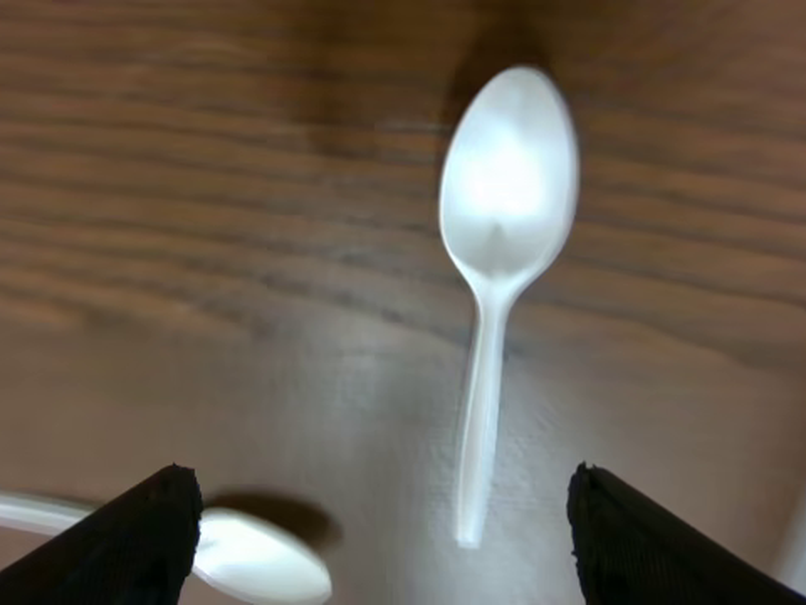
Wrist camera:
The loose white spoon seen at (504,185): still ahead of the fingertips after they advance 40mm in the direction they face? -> yes
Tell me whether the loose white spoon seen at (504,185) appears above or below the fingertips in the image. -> The loose white spoon seen at (504,185) appears above the fingertips in the image.
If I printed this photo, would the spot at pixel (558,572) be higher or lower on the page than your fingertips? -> The spot at pixel (558,572) is lower in the photo.
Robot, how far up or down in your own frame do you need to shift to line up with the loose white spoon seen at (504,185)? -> That's 34mm up, gripper frame.
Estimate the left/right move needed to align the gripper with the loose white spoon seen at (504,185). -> Estimate: 36mm to the right.
